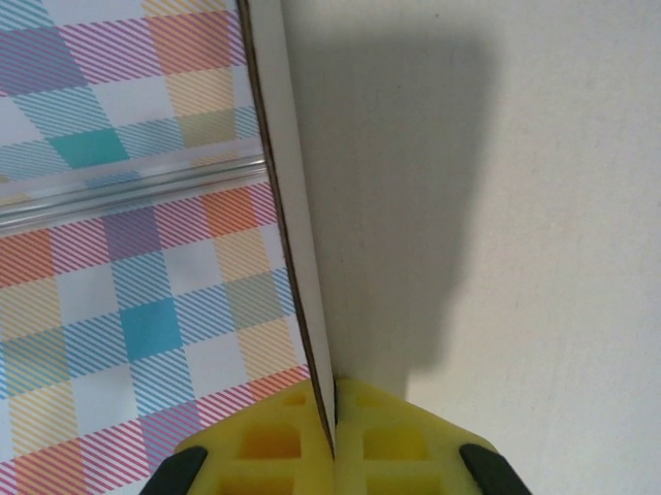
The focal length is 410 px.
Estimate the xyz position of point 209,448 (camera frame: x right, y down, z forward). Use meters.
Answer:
(-0.018, 0.031, 0.064)

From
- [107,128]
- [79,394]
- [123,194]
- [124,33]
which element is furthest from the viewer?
[123,194]

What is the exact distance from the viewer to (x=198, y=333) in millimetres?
682

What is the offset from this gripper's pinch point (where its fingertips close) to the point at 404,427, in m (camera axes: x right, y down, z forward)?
(0.012, -0.004, -0.022)

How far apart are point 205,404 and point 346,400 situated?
2.109 feet

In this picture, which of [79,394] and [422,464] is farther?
[79,394]

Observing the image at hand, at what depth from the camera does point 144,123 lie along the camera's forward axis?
58.9 centimetres

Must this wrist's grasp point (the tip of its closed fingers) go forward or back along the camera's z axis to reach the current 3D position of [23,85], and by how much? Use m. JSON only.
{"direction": "forward", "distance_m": 0.371}

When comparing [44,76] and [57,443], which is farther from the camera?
[57,443]

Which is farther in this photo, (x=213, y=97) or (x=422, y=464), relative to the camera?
(x=213, y=97)

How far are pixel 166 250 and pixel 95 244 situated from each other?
11.9 centimetres

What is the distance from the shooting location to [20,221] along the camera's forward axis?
0.676m

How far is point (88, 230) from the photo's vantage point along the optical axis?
0.704 m

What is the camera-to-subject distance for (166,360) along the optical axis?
66.1 cm

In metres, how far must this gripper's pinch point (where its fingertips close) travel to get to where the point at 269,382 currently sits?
0.620

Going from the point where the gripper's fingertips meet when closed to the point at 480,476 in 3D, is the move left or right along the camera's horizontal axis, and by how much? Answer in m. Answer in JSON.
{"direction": "right", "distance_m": 0.020}

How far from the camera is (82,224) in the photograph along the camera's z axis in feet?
2.315

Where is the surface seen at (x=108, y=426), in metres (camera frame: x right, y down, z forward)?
(-0.333, 0.273, 0.618)

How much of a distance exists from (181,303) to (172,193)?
0.673ft

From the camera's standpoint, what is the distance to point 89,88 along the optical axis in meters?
0.498

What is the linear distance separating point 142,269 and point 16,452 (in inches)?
12.39

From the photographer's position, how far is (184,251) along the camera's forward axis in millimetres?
721

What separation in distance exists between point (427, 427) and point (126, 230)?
2.453 ft

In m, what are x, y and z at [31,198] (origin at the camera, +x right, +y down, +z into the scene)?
(-0.491, -0.084, 0.670)

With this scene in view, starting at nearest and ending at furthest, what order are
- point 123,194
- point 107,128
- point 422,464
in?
point 422,464
point 107,128
point 123,194

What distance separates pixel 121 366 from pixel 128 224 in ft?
0.805

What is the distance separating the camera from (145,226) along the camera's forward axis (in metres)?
0.723
